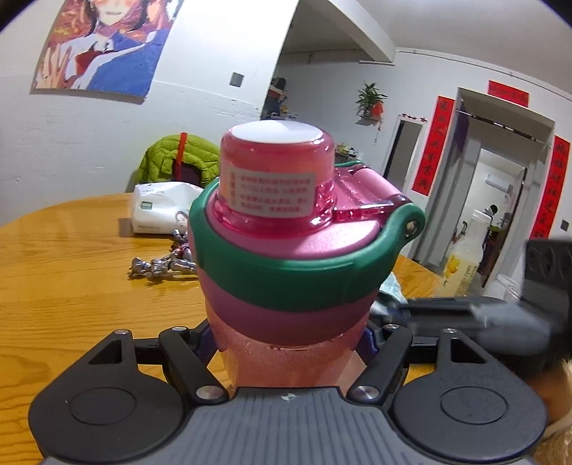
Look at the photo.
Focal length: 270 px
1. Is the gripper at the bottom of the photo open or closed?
Closed around an object
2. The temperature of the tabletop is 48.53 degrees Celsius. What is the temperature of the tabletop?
The temperature of the tabletop is 48.53 degrees Celsius.
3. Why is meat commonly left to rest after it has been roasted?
Resting allows the juices to redistribute so that the meat remains moist when it is carved.
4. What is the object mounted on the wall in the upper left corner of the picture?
It is a colorful picture or poster.
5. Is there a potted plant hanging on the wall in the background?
Yes, there is.
6. Please report the distance between the lens and the pink bottle at (286, 272). Tell me briefly.
6.1 cm or so.
